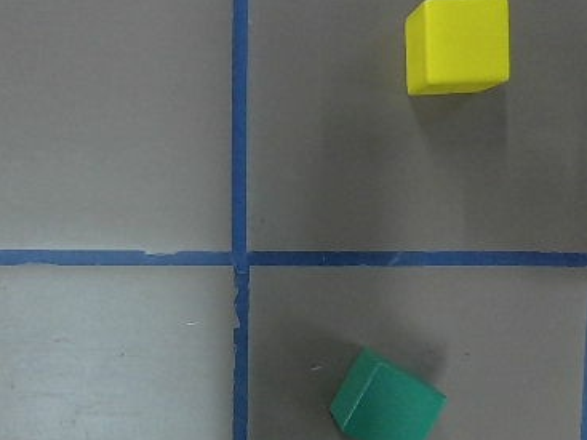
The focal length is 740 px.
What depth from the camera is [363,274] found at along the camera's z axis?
19.67 inches

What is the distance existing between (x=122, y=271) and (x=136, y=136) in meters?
0.088

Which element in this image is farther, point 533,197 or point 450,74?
point 533,197

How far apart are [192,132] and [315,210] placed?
96 millimetres

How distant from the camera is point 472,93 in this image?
505 millimetres

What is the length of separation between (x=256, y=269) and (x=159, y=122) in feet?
0.379

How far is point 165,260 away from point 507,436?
26.3 centimetres

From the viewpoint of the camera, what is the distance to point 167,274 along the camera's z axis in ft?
1.590

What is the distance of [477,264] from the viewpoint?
50.8cm

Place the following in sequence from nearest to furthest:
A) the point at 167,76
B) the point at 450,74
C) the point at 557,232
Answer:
1. the point at 450,74
2. the point at 167,76
3. the point at 557,232

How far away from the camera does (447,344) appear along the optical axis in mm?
507

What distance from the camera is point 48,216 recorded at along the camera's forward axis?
0.475 metres

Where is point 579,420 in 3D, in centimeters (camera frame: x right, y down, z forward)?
(19.6, 13.8, 52.0)

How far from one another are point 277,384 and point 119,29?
0.255 meters

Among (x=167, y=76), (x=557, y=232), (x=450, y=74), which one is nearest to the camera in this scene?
(x=450, y=74)

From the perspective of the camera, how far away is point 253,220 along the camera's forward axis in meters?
0.490

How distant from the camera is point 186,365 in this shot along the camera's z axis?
0.488 meters

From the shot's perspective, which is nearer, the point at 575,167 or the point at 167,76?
the point at 167,76

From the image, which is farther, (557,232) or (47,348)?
(557,232)

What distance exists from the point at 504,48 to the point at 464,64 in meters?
0.025

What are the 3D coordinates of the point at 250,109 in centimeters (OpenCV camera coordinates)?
(-2.8, -7.2, 48.8)

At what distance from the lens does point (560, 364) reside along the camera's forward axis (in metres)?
0.517

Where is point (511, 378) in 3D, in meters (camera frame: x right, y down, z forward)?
(0.148, 0.108, 0.513)
